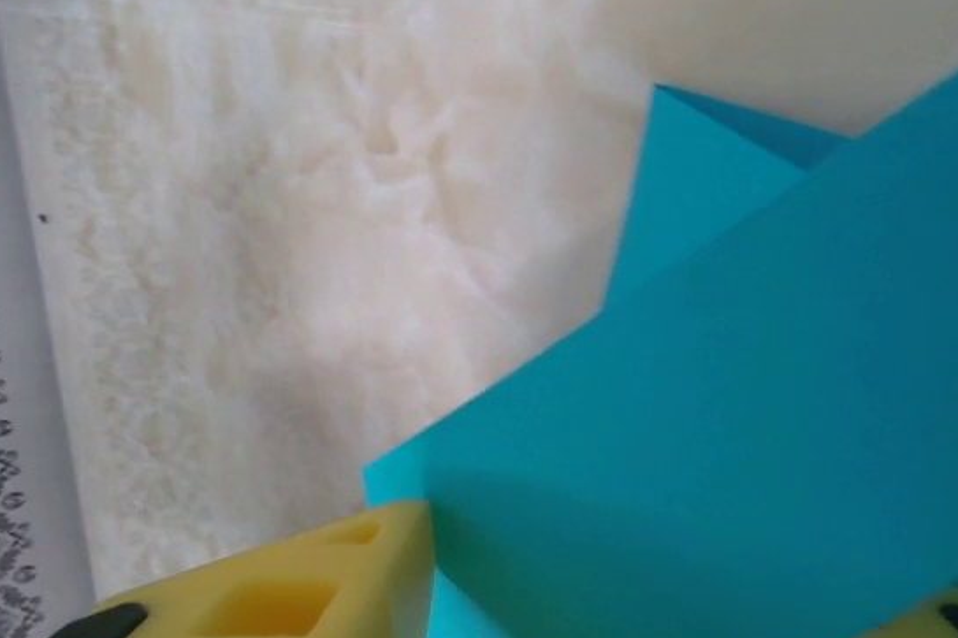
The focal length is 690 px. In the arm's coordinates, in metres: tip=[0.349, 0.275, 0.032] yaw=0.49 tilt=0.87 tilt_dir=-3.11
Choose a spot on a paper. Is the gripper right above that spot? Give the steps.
Paper: at (906, 329)
Where the gripper would land: (546, 532)
Offset right in the picture: about 0.044 m
Offset up in the picture: about 0.034 m
Picture right, in the arm's axes = (cos(yaw), sin(yaw)) = (cos(0.49), sin(0.49)) = (0.882, 0.471)
Picture up, in the arm's axes = (-sin(yaw), cos(yaw)) = (-0.471, 0.882)
Move = offset right * picture right + offset up * picture up = 0.044 * (0.882, 0.471) + 0.034 * (-0.471, 0.882) = (0.023, 0.051) m
New position = tip + move = (0.349, 0.275) + (0.023, 0.051) = (0.372, 0.326) m
Distance to move = sqrt(0.023^2 + 0.051^2) = 0.056 m
Lined up (within 0.02 m)? 0.056 >= 0.02, so no
